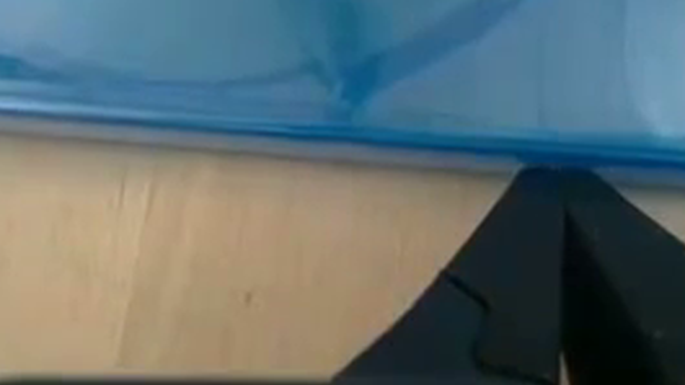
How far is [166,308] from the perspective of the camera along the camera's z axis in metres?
0.109

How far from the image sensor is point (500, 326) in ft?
0.220

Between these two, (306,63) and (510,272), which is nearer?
(510,272)

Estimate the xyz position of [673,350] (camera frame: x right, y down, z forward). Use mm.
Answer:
(25, 12, 62)

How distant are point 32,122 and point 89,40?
1.3 centimetres

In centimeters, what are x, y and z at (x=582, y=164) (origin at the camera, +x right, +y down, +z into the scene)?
(2.8, -0.3, 9.5)

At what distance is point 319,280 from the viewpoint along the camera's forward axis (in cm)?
10.4

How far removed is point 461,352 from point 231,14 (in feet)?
0.199

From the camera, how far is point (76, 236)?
114mm

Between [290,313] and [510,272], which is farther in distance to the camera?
[290,313]

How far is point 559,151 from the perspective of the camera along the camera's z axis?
95mm

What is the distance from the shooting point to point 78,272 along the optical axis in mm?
112

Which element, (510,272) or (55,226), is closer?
(510,272)

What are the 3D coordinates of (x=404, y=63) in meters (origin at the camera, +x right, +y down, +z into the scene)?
(0.008, -0.016, 0.101)

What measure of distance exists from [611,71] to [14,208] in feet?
0.257

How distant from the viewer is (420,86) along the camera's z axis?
0.100 metres

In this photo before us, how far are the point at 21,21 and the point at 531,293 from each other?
79 mm

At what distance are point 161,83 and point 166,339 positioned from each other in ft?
0.103

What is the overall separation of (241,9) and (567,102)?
43 millimetres

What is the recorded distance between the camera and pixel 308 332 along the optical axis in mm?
105

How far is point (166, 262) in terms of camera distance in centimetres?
10.9
